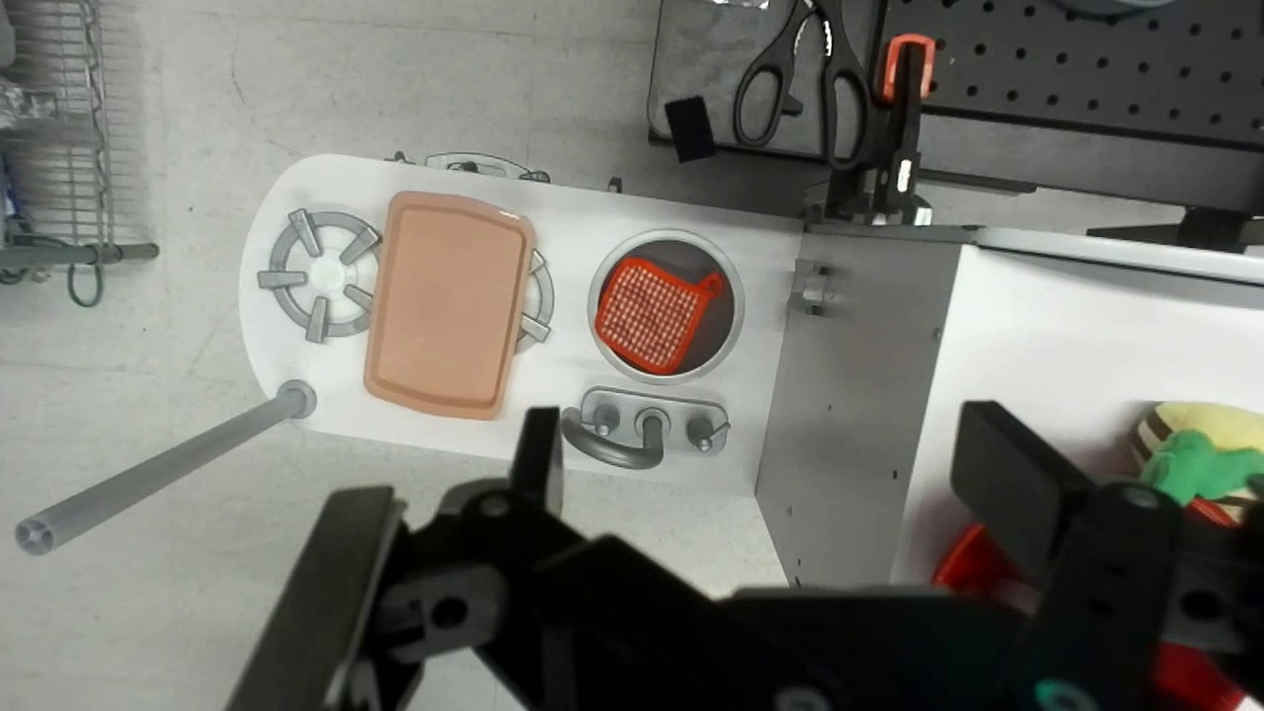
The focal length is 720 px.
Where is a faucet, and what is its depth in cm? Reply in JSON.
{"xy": [651, 433], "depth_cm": 73.4}
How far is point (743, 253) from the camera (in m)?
0.767
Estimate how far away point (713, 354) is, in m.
0.787
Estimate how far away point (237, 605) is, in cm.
138.3
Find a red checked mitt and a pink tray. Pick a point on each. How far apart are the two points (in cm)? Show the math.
Red checked mitt: pixel (652, 315), depth ≈ 79.5 cm
Pink tray: pixel (448, 306), depth ≈ 75.8 cm
Gap across the image ≈ 21.4 cm
Depth gap = 79.5 - 75.8 = 3.7 cm
Straight-line distance = sqrt(gap across the image^2 + depth gap^2) = sqrt(21.4^2 + 3.7^2) = 21.7 cm
